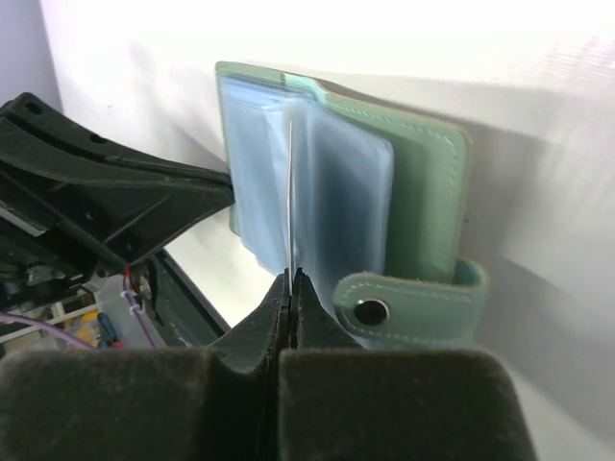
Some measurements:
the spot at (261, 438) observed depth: 6 cm
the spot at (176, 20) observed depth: 24 cm
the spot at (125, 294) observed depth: 57 cm
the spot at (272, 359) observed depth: 7 cm
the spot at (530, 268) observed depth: 11 cm
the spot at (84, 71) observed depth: 43 cm
